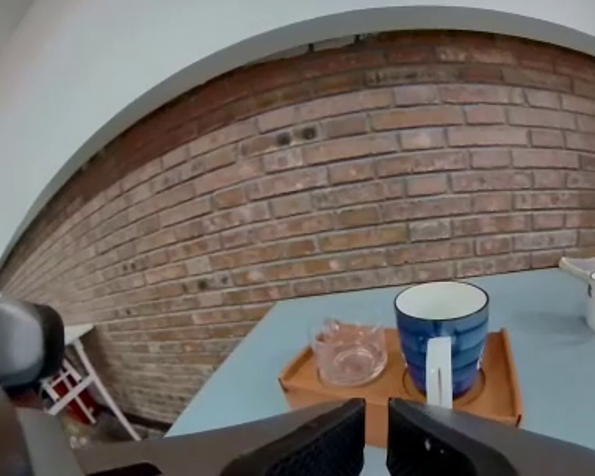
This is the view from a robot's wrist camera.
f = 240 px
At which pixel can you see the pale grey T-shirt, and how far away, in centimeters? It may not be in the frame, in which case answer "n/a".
n/a
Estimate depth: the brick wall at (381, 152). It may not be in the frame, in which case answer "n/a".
56.6 cm
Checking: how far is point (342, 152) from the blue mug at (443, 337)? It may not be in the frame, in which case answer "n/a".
55.4 cm
